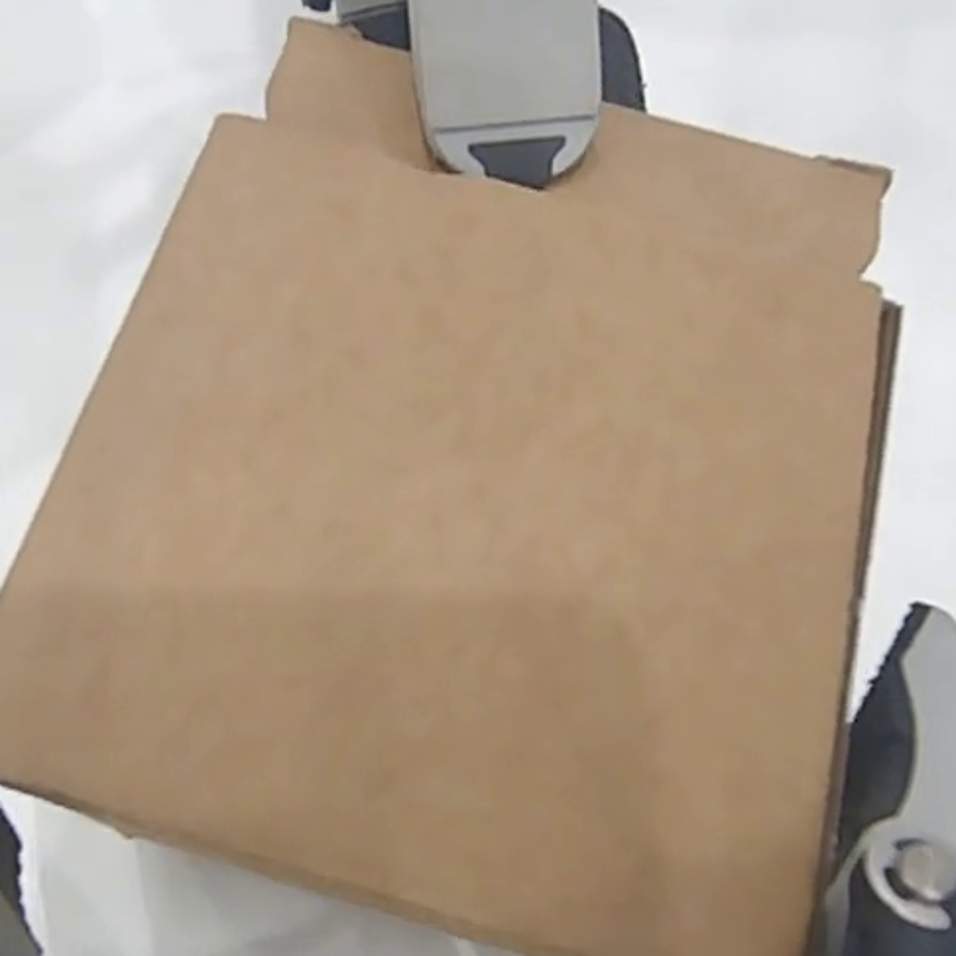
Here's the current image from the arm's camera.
Do you know how wide the cardboard at (445, 559) is? Reply in plain English. Best guess: 0.084 meters.
